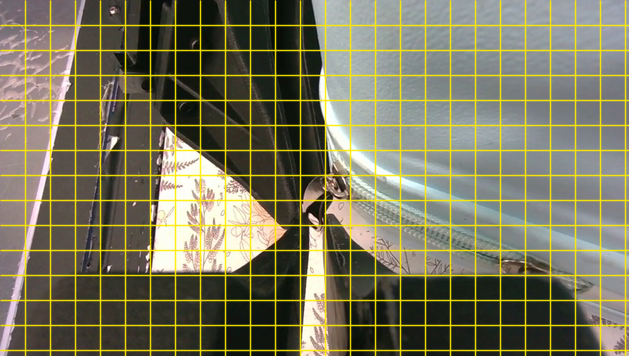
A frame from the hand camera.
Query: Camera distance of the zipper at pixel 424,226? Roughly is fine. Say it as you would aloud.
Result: Ten centimetres
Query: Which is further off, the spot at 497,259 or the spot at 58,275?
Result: The spot at 58,275
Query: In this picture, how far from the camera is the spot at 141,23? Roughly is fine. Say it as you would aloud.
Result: Thirteen centimetres
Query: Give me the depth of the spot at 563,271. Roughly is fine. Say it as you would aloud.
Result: Nine centimetres
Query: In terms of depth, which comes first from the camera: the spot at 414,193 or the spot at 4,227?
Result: The spot at 414,193
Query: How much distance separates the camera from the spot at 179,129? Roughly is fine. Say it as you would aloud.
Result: Fourteen centimetres
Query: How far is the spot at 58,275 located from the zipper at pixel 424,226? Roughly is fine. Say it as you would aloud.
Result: Thirty-one centimetres
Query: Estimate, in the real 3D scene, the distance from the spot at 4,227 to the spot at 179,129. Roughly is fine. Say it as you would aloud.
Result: Twenty-nine centimetres
